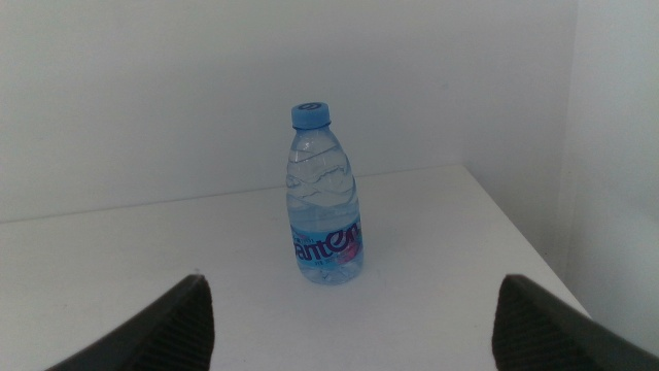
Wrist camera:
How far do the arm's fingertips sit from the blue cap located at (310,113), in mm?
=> 272 mm
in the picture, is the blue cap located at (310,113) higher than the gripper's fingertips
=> yes
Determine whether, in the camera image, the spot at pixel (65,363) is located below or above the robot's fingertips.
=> below
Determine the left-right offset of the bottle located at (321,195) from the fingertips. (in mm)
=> left by 14 mm
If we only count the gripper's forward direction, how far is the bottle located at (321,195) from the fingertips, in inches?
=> 10.5 in
